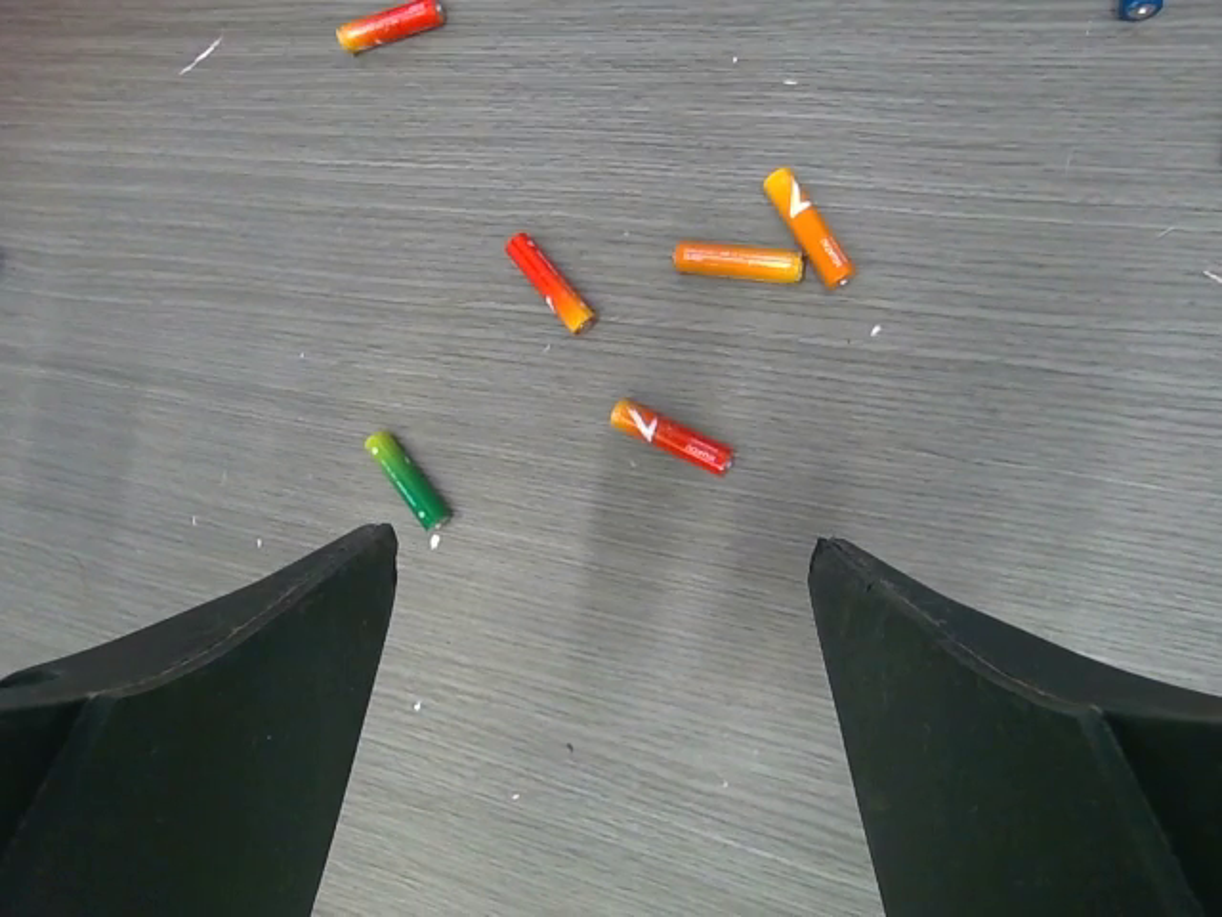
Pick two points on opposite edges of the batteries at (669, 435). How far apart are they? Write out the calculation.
Physical size ≈ 4.4 cm
Opposite edges: (612, 409), (729, 464)
Size in the image = √((729 − 612)² + (464 − 409)²) = 129 px
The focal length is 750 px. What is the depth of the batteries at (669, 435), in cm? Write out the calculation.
Distance = focal length × physical size ÷ size in the image = 750 × 4.4 ÷ 129 = 25.6 cm
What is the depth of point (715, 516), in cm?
25.2
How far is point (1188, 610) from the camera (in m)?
0.213
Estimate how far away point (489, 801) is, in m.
0.269
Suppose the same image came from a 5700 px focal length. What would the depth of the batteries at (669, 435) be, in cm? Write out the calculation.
Distance = focal length × physical size ÷ size in the image = 5700 × 4.4 ÷ 129 = 194.4 cm
